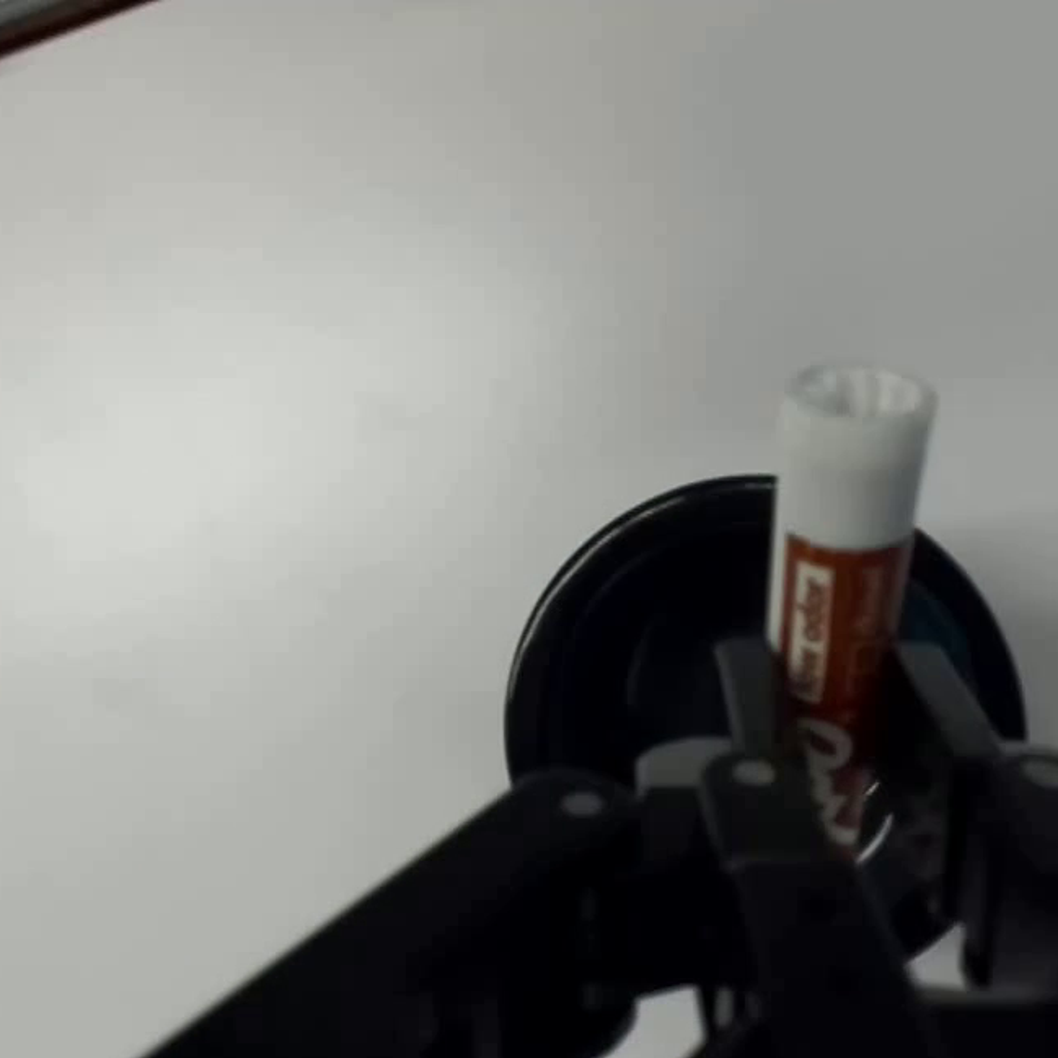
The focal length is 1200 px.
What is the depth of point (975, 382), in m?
0.32
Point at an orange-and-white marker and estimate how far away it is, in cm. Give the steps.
Position in the image: (858, 409)
Opposite edges: (770, 593), (899, 615)
Span in pixels = √((899 − 770)² + (615 − 593)²) = 131 px
Physical span ≈ 1.7 cm
Depth = focal length × physical span ÷ span in pixels = 1200 × 1.7 ÷ 131 = 15.6 cm
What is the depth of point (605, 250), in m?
0.33
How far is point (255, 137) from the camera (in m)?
0.34
